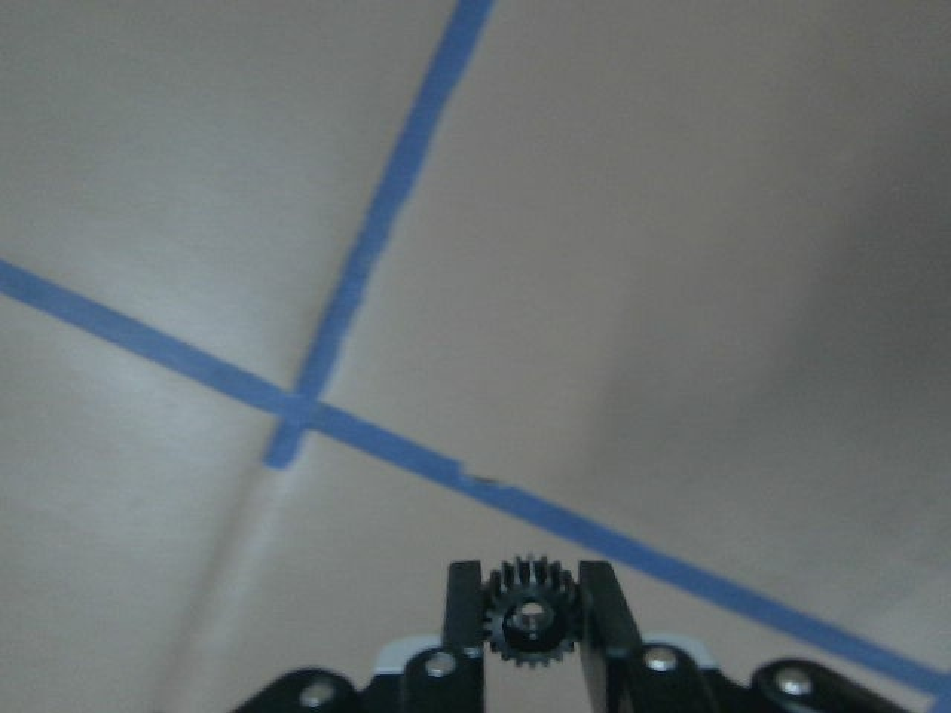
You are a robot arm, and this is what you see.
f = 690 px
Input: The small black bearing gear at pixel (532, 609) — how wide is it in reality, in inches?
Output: Around 0.7 inches.
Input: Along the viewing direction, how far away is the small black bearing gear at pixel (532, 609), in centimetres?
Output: Around 14.1 centimetres.
